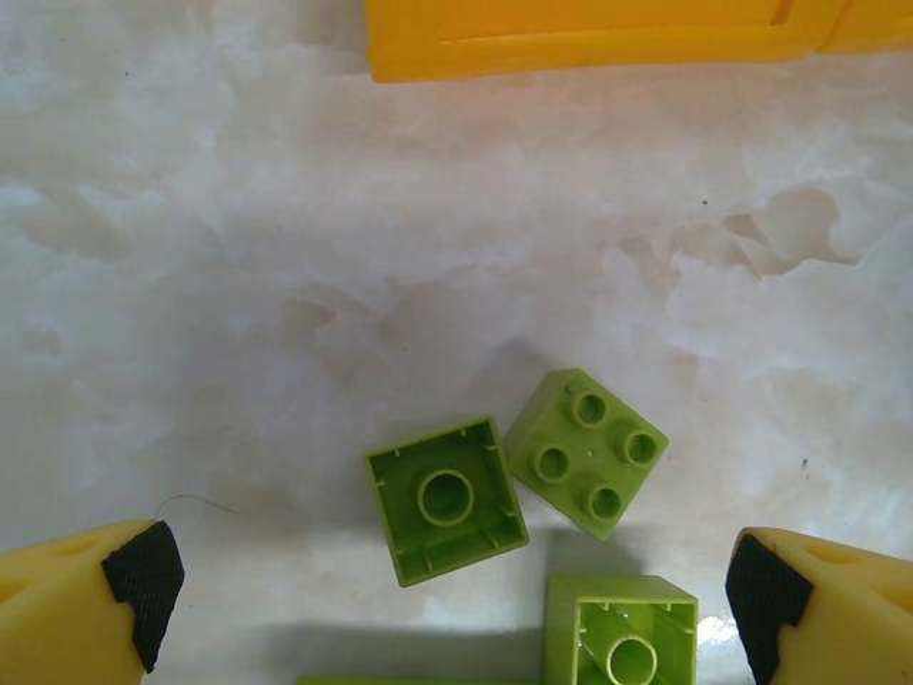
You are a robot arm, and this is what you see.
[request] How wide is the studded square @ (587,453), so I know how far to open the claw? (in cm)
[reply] It's about 3.5 centimetres across.
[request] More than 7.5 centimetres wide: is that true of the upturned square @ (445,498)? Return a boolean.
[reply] false
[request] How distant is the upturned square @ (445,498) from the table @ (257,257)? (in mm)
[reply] roughly 81 millimetres
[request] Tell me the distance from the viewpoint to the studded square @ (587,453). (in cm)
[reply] The studded square @ (587,453) sits about 13.9 centimetres away.
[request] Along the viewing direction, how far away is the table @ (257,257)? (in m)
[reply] Looks like 0.151 metres.
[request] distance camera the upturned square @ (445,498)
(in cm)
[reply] Depth: 13.8 centimetres.
